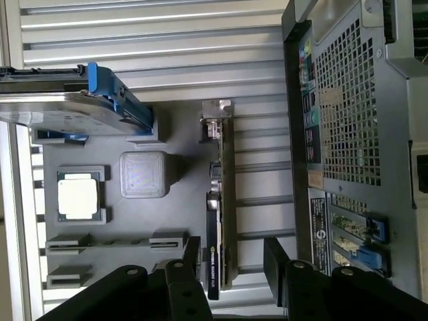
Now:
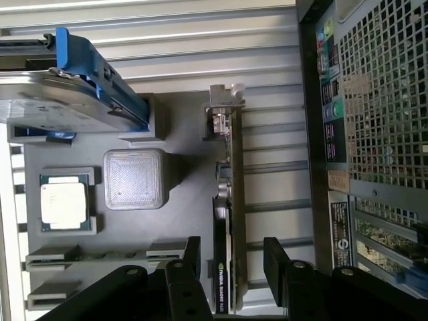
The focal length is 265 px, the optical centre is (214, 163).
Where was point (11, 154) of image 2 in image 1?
[31, 154]
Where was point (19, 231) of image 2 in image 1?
[37, 221]
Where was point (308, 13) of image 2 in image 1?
[291, 34]
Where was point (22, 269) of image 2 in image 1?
[40, 255]
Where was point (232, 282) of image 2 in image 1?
[222, 262]
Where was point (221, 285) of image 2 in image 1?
[212, 265]
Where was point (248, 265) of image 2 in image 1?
[238, 252]
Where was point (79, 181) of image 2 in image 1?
[91, 177]
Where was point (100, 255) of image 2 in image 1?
[109, 242]
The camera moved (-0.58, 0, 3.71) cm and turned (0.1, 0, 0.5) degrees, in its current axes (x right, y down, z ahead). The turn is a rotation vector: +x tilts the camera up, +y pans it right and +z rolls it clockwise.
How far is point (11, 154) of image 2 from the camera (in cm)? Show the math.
Match in image 1: (31, 154)
Lens distortion: small
Without the rotation = (31, 154) rotated by (-0.1, 0, -0.5) degrees = (31, 156)
Disparity in x = 31 - 11 = 20 px
Pixels from centre = 31 - 214 = -183 px
Depth = (focal length * move right - pixels from centre * move ahead) / disparity = (265 * (-0.58) - (-183) * 3.71) / 20 = (-153.7 - (-678.93)) / 20 = 525.23 / 20 = 26.3 cm
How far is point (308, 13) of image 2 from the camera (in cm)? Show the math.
Match in image 1: (291, 34)
Lens distortion: small
Without the rotation = (291, 34) rotated by (-0.1, 0, -0.5) degrees = (290, 34)
Disparity in y = 34 - 13 = 21 px
Pixels from centre = 34 - 163 = -129 px
Depth = (focal length * move down - pixels from centre * move ahead) / disparity = (265 * 0 - (-129) * 3.71) / 21 = (0 - (-478.59)) / 21 = 478.59 / 21 = 22.8 cm
